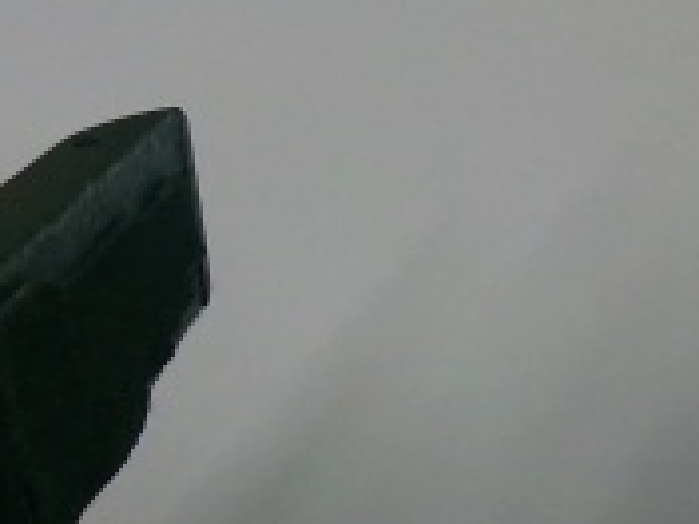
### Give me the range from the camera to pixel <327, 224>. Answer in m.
0.197 m

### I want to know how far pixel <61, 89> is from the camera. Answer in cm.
26.6 cm

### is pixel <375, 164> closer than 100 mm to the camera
no

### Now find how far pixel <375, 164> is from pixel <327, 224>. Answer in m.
0.019 m

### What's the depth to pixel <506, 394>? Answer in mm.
156 mm

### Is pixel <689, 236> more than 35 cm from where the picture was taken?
no

